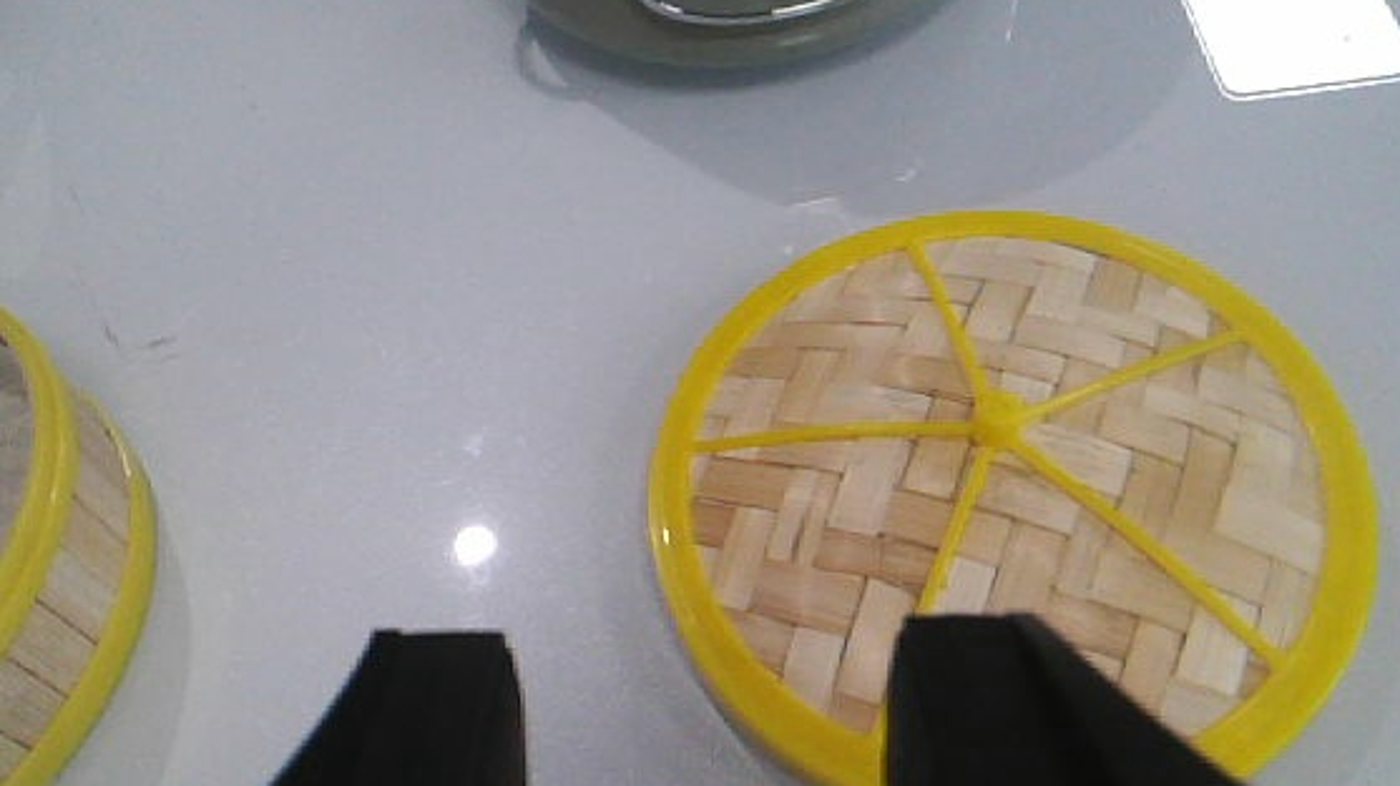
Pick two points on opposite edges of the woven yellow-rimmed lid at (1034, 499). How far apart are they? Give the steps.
True span ≈ 21.9 cm
Edge pixels: (652, 540), (1367, 465)
Span in the image = √((1367 − 652)² + (540 − 465)²) = 719 px
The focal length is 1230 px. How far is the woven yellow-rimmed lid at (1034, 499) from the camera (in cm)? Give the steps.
Depth = focal length × true span ÷ span in the image = 1230 × 21.9 ÷ 719 = 37.5 cm
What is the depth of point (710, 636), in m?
0.372
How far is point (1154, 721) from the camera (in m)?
0.089
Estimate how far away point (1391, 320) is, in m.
0.430
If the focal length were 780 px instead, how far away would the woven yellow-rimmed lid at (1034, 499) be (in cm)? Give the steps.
Depth = focal length × true span ÷ span in the image = 780 × 21.9 ÷ 719 = 23.8 cm
